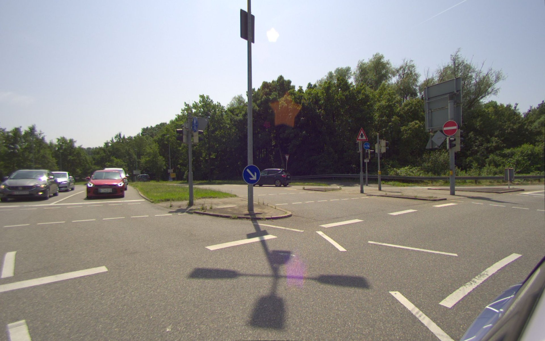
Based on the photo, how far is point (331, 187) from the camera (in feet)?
71.3

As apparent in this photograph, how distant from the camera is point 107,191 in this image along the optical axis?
1421 cm

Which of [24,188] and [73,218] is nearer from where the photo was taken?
[73,218]

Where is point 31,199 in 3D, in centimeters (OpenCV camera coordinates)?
(-1175, 152, 1396)

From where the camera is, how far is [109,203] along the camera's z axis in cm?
1192

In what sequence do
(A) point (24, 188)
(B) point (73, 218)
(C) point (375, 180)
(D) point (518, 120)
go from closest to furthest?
(B) point (73, 218) → (A) point (24, 188) → (C) point (375, 180) → (D) point (518, 120)

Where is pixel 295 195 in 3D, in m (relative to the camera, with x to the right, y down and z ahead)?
(1.34, 1.38, 14.34)

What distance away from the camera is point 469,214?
27.7 ft

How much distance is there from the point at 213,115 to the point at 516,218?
32022mm

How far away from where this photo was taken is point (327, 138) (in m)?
30.4

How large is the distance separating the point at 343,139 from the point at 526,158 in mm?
20865

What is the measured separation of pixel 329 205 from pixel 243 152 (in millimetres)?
32444

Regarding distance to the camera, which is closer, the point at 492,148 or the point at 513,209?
the point at 513,209

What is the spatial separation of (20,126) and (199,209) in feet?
237

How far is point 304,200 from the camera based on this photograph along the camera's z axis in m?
12.2

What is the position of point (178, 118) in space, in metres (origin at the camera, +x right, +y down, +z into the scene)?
(-14.31, -7.38, 44.90)

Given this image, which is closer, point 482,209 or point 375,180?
point 482,209

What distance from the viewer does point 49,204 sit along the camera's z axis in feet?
38.6

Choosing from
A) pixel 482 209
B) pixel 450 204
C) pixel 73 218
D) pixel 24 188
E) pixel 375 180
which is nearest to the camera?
pixel 73 218

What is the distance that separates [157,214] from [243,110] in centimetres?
2702

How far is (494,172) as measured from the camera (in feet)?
88.7

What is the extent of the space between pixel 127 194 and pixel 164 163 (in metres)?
58.0

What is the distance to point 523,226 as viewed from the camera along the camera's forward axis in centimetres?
694
